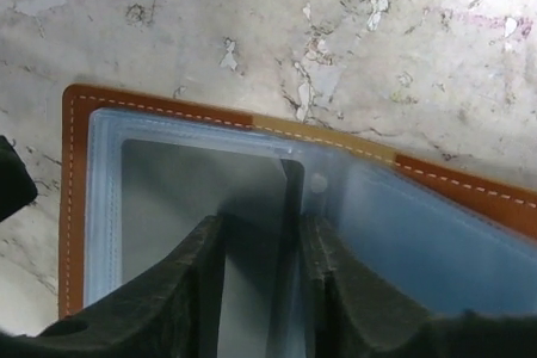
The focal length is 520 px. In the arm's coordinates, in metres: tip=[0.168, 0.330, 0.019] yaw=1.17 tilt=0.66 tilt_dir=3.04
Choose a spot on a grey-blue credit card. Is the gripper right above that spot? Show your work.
Grey-blue credit card: at (172, 195)
Going straight down, the gripper lands at: (264, 225)
Error right in the picture ≈ -0.027 m
Error up in the picture ≈ 0.008 m
Picture right, in the arm's axes = (cos(yaw), sin(yaw)) = (cos(1.17), sin(1.17)) = (0.390, 0.921)
Picture up, in the arm's axes = (-sin(yaw), cos(yaw)) = (-0.921, 0.390)
Move = error right × picture right + error up × picture up = -0.027 × (0.390, 0.921) + 0.008 × (-0.921, 0.390) = (-0.018, -0.022) m
New position = tip + move = (0.168, 0.330) + (-0.018, -0.022) = (0.150, 0.308) m
Distance to move = √((-0.018)² + (-0.022)²) = 0.028 m
Lined up (within 0.02 m)? 0.028 ≥ 0.02, so no
